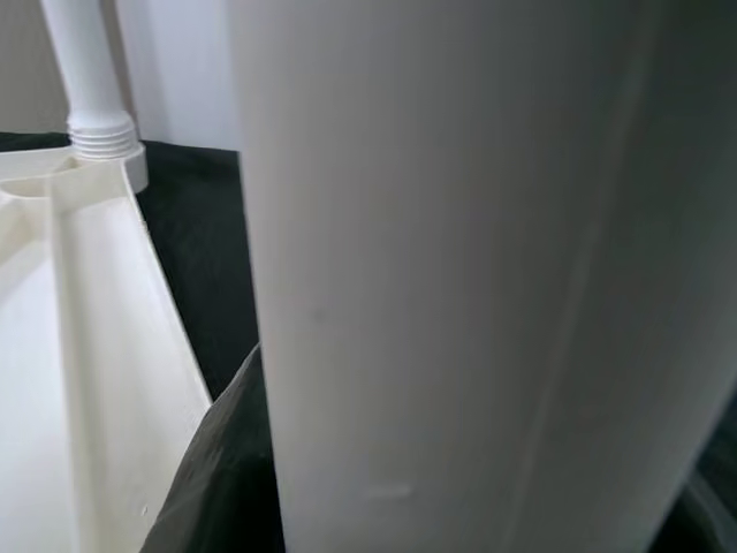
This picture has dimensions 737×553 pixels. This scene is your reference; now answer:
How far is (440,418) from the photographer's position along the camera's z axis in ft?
0.203

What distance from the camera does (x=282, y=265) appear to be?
0.061 m

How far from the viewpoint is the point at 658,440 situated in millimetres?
64

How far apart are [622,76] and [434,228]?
2.4cm

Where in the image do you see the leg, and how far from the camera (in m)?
(461,277), 0.055 m

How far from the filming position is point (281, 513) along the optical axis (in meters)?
0.065

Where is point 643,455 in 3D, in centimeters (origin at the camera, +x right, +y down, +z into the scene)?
(3.9, 2.6, 6.5)

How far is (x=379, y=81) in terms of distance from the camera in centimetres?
4.9

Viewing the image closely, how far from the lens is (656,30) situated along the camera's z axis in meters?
0.044

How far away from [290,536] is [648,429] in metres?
0.052

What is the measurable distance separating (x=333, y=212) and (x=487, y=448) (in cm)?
3.8

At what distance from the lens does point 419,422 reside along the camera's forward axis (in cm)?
6.2

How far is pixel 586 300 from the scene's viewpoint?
54 mm

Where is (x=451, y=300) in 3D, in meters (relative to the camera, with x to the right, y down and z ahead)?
(0.010, 0.004, 0.056)
